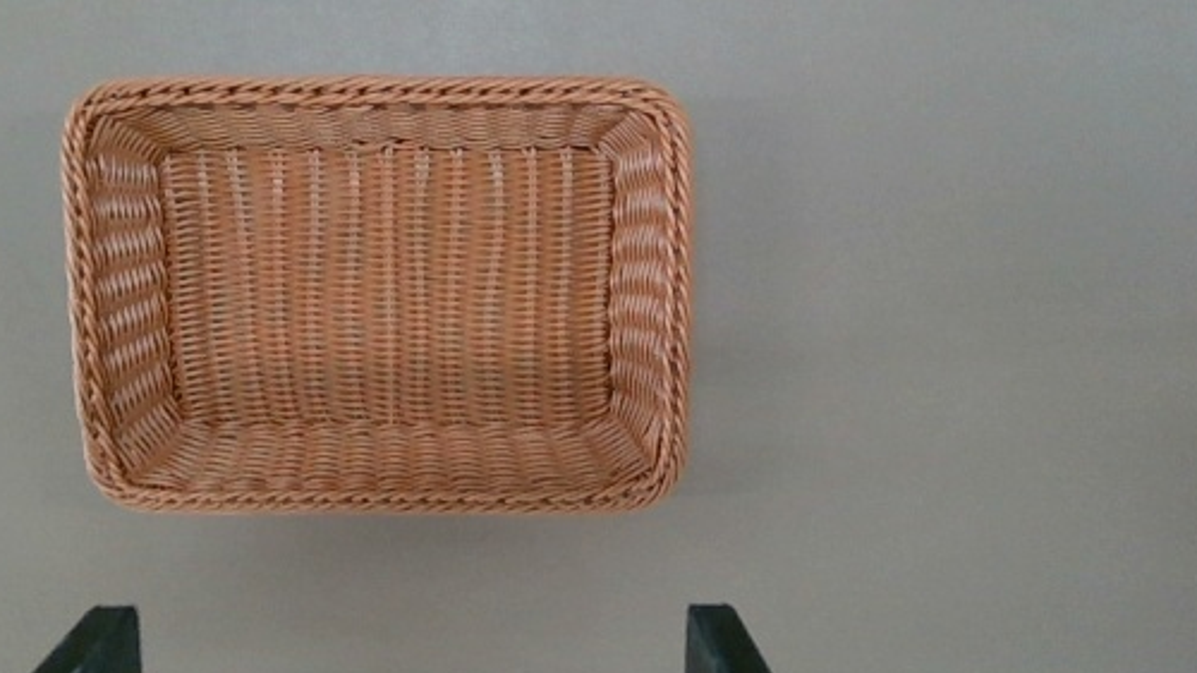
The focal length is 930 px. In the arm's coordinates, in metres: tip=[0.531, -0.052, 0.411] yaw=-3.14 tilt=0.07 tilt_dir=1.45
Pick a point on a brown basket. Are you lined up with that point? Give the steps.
Brown basket: pixel (379, 295)
Going straight down, the gripper lands at: (463, 270)
Offset right in the picture ≈ -0.052 m
Offset up in the picture ≈ -0.014 m
Picture right, in the arm's axes = (cos(yaw), sin(yaw)) = (cos(-3.14), sin(-3.14)) = (-1.000, -0.002)
Picture up, in the arm's axes = (-sin(yaw), cos(yaw)) = (0.002, -1.000)
Move = offset right * picture right + offset up * picture up = -0.052 * (-1.000, -0.002) + (-0.014) * (0.002, -1.000) = (0.052, 0.014) m
Target = tip + move = (0.531, -0.052) + (0.052, 0.014) = (0.583, -0.038) m
Distance to move = sqrt(0.052^2 + 0.014^2) = 0.054 m
Lined up (within 0.02 m)? 0.054 >= 0.02, so no
